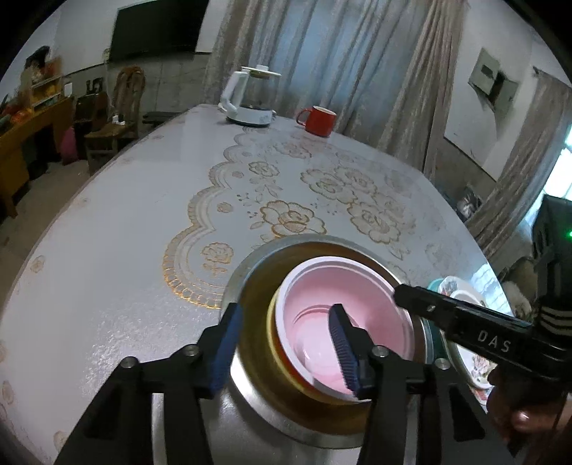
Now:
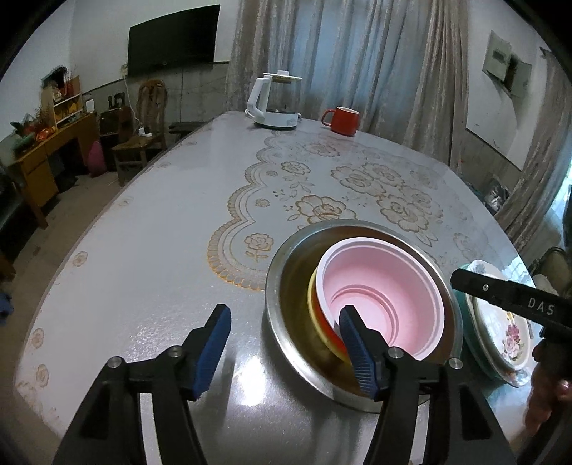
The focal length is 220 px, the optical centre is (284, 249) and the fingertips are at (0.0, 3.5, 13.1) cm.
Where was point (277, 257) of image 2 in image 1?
[238, 272]
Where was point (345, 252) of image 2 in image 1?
[312, 272]
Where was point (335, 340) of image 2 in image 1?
[291, 369]
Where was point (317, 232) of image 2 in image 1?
[285, 248]
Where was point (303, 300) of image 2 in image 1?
[262, 323]
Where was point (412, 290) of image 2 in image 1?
[381, 312]
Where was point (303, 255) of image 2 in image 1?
[266, 272]
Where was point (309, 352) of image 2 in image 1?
[262, 382]
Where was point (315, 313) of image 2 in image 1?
[273, 338]
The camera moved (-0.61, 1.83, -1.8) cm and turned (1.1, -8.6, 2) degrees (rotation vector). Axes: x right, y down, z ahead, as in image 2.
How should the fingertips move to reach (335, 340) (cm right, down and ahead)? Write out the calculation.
In image 1: (291, 369)
Lens distortion: too large to triangulate
Depth by eye ~ 12.3 cm
Right of the camera ~ 3.1 cm
Down from the camera ~ 5.5 cm
Offset = (right, down, depth) - fingertips = (3.1, 5.5, 12.3) - (0.0, 3.5, 13.1) = (3.1, 2.0, -0.8) cm
Between the fingers? maybe
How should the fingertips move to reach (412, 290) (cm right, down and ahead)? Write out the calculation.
In image 1: (381, 312)
Lens distortion: significant, but it mostly cancels in the depth
With the camera's turn undone = (381, 312) rotated by (-1.1, 8.6, -2) degrees = (427, 318)
Shift in y = 318 - 290 = 28 px
Pixels from centre = 318 - 249 = 69 px
Depth = (focal length * move down - pixels from centre * move ahead) / shift = (220 * 1.83 - 69 * (-1.8)) / 28 = (402.6 - (-124.2)) / 28 = 526.8 / 28 = 18.8 cm
Right of the camera ~ 12.6 cm
Down from the camera ~ 4.0 cm
Offset = (right, down, depth) - fingertips = (12.6, 4.0, 18.8) - (0.0, 3.5, 13.1) = (12.6, 0.5, 5.7) cm
Between the fingers? no
